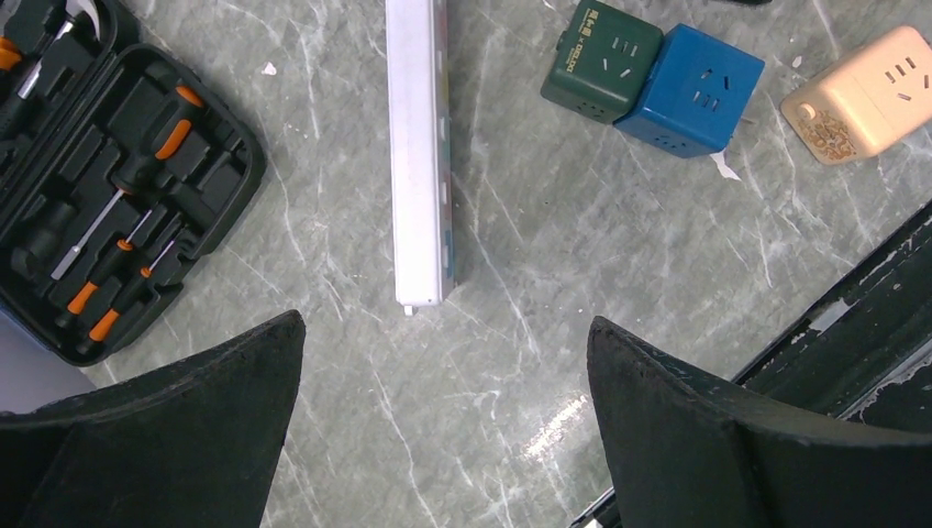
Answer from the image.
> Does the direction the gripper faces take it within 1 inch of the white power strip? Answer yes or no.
No.
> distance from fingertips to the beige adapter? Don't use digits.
Twelve inches.
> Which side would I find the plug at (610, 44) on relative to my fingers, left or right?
Right.
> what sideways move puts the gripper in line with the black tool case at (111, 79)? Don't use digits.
Left eleven inches.
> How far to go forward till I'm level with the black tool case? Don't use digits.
Ten inches.
